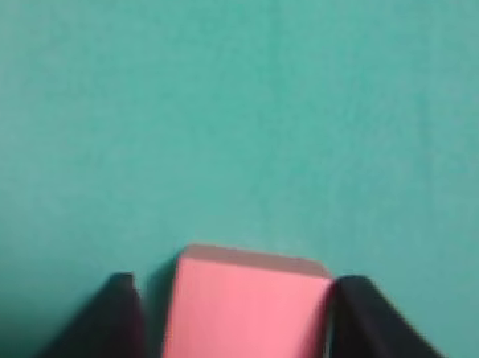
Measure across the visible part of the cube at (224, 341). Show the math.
Actual span: about 2.9 cm
Edges: (164, 333), (321, 356)
Apparent span = sqrt((321 - 164)^2 + (356 - 333)^2) = 159 px
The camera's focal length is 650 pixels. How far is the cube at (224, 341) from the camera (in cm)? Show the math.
Distance = focal length * actual span / apparent span = 650 * 2.9 / 159 = 11.9 cm
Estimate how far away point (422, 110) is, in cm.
14.6
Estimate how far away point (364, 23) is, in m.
0.146
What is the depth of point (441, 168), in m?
0.147
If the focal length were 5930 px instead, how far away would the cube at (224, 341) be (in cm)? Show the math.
Distance = focal length * actual span / apparent span = 5930 * 2.9 / 159 = 108.2 cm
